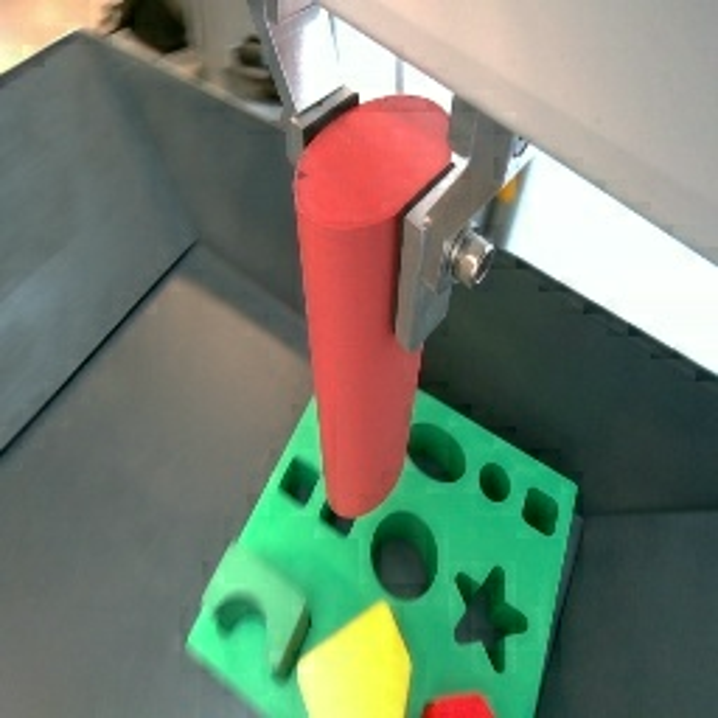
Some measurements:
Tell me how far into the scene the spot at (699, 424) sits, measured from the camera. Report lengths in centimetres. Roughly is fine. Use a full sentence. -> The depth at the spot at (699, 424) is 32 centimetres.
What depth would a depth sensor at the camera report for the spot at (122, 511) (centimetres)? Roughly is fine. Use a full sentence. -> The range from the camera to the spot at (122, 511) is 40 centimetres.
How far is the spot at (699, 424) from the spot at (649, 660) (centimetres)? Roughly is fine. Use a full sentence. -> The distance separating the spot at (699, 424) and the spot at (649, 660) is roughly 13 centimetres.
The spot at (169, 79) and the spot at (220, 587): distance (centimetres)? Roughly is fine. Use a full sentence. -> The distance from the spot at (169, 79) to the spot at (220, 587) is 39 centimetres.
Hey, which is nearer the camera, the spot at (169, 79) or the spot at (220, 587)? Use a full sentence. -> From the camera's viewpoint, the closer of the spot at (169, 79) and the spot at (220, 587) is the spot at (220, 587).
